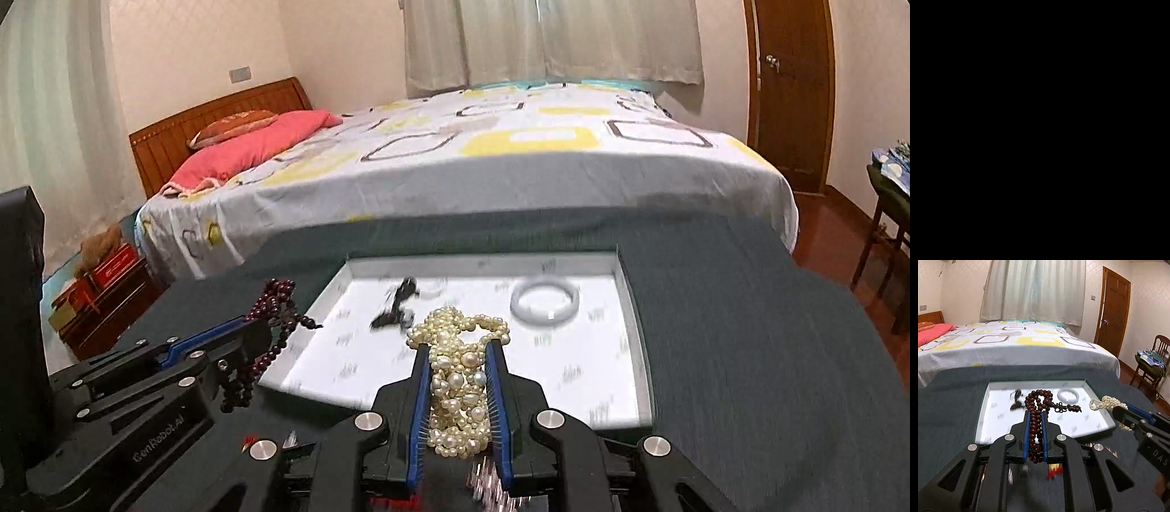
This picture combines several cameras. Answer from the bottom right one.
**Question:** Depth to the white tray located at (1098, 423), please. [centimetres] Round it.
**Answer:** Close to 29 cm.

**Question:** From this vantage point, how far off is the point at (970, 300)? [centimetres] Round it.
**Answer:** It's 128 cm away.

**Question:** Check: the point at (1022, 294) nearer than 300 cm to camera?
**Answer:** Yep

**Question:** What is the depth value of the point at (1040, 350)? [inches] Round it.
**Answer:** About 22 in from the camera.

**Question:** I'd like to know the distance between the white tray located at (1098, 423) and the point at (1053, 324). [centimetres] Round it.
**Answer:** 177 cm

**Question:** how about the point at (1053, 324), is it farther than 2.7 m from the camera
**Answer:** Nope

